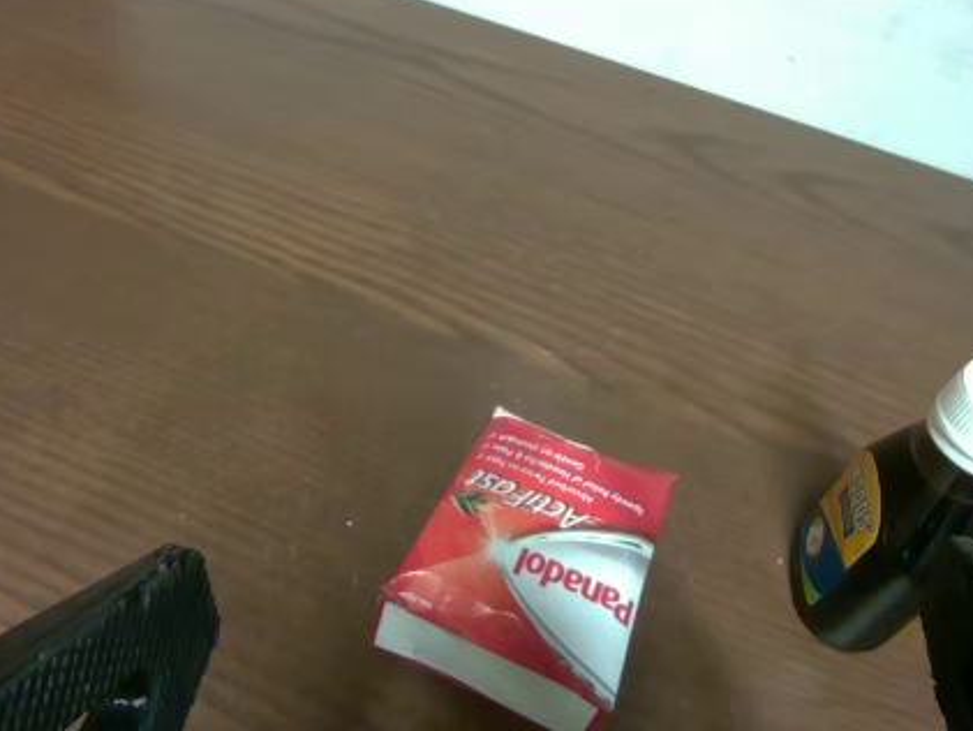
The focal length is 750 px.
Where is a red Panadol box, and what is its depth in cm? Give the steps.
Position in the image: (511, 595)
Edges: (425, 530), (636, 611)
Size in pixels = √((636 − 425)² + (611 − 530)²) = 226 px
Real size ≈ 6.7 cm
Depth = focal length × real size / size in pixels = 750 × 6.7 / 226 = 22.2 cm
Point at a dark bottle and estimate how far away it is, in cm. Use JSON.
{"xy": [911, 498], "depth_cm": 22.3}
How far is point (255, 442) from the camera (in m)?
0.274
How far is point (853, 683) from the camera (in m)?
0.255
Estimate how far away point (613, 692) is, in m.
0.206
